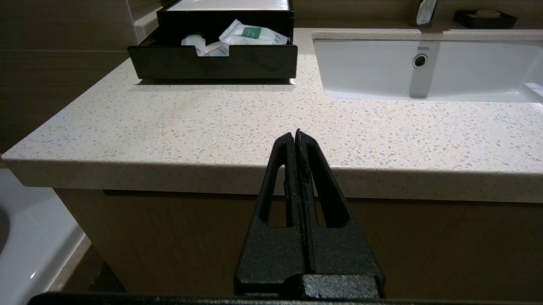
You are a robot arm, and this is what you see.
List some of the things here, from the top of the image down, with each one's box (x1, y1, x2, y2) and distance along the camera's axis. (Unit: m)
- black drawer box: [128, 9, 297, 80]; 0.349 m
- soap bar: [476, 9, 501, 18]; 0.616 m
- black soap dish: [453, 10, 518, 29]; 0.609 m
- white plastic packet: [219, 19, 288, 45]; 0.405 m
- white plastic packet: [181, 35, 229, 57]; 0.380 m
- white sink: [314, 39, 543, 102]; 0.625 m
- white bathtub: [0, 169, 84, 305]; 0.445 m

